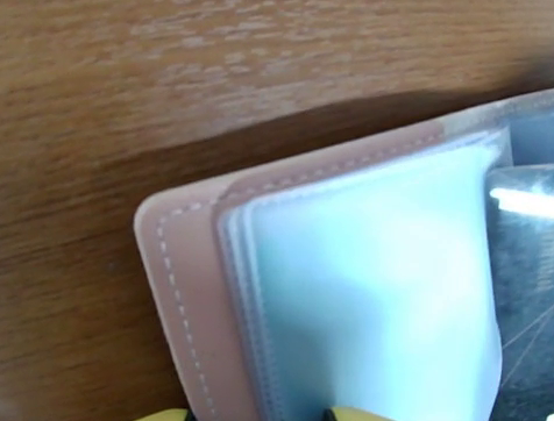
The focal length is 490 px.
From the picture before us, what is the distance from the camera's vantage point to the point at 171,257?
2.94 inches

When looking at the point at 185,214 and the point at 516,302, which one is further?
the point at 516,302

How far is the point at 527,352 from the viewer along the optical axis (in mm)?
98

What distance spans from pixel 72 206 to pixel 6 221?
12 mm

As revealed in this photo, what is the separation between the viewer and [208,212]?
2.94 inches

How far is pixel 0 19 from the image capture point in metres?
0.063

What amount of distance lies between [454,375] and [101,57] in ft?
0.307

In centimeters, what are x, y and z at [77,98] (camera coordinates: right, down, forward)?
(-3.1, -1.7, 7.0)

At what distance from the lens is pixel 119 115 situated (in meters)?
0.073

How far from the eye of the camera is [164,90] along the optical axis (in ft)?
0.244

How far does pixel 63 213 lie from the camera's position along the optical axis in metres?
0.074

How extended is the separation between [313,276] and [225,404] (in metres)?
0.028

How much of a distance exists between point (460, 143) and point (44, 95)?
7.2 cm

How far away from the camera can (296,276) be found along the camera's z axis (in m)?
0.081

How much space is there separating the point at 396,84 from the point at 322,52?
0.052ft

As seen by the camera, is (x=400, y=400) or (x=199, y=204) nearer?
(x=199, y=204)

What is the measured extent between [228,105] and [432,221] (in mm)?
42

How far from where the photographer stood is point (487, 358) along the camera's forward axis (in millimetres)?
100

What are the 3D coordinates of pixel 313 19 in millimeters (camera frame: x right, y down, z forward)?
(6, -32, 79)

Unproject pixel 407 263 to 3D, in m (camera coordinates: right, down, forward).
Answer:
(0.024, 0.010, 0.087)
